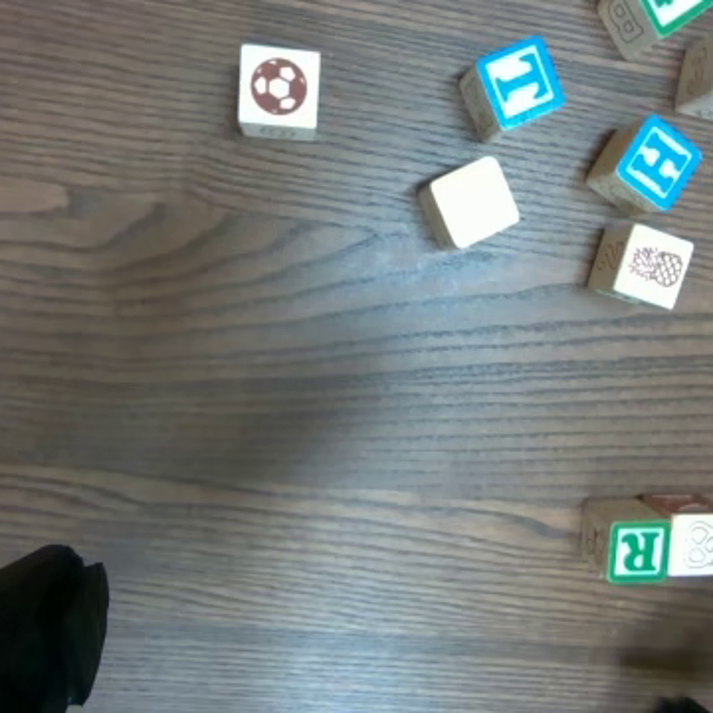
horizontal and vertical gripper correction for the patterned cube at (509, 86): right 4.5 cm, up 5.7 cm
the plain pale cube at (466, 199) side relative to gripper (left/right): right
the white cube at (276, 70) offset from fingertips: left 4.8 cm, up 6.3 cm, forward 20.1 cm
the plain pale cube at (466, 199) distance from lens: 26.4 cm
